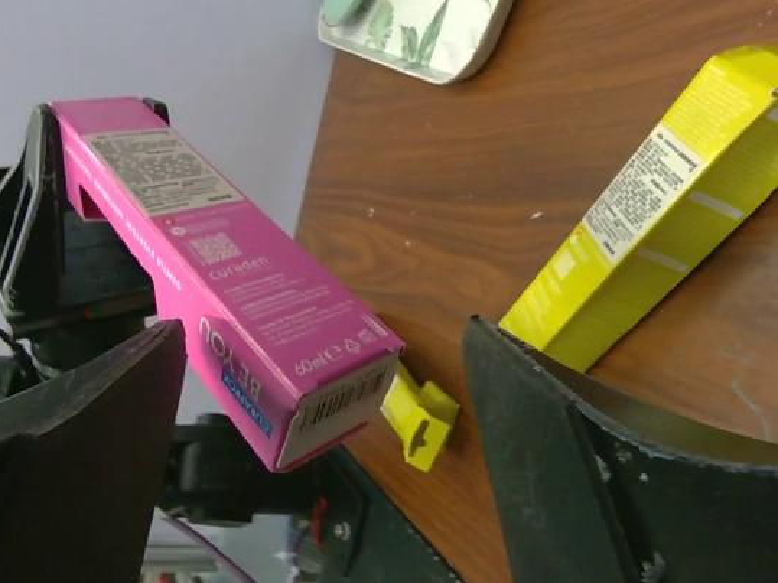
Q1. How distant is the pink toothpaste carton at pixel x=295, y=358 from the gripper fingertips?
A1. 1.8 centimetres

